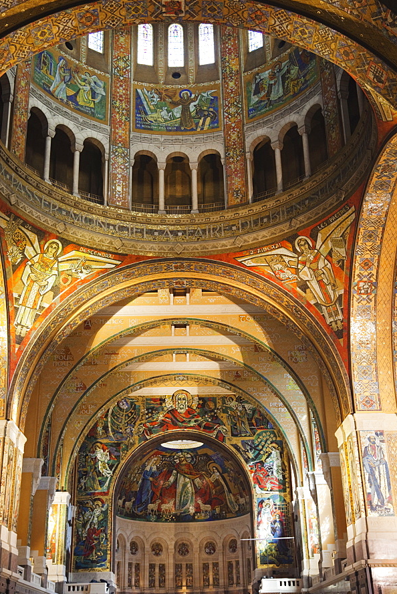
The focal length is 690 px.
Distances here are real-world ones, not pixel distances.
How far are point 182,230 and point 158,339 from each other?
6.51 m

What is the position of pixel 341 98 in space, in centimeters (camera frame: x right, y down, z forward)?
(366, -507, 1761)

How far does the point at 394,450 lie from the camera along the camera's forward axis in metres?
17.0

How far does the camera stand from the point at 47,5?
10.5m

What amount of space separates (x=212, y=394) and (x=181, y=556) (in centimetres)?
1014

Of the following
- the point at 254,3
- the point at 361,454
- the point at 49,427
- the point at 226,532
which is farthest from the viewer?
the point at 226,532

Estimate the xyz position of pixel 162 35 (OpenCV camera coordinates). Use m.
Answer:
(-1.13, -8.24, 21.71)

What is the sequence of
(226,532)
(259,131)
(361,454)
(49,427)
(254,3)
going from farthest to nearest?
(226,532) → (49,427) → (259,131) → (361,454) → (254,3)

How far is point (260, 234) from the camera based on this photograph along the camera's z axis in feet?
62.0

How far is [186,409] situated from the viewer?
1129 inches

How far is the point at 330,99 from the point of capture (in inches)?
710

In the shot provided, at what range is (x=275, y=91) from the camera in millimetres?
20058

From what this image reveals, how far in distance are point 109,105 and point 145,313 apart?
6989 millimetres

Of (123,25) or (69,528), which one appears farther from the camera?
(69,528)

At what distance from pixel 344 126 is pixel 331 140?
2.04ft

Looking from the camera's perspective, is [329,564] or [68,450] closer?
[329,564]

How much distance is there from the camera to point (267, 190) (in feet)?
65.9

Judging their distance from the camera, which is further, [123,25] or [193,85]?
[193,85]

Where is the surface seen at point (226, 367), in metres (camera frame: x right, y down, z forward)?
(1.07, 2.74, 26.53)

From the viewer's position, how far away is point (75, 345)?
2325cm

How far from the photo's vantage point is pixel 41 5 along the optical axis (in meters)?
10.4

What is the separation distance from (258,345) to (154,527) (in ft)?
46.0

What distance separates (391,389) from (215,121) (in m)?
9.40
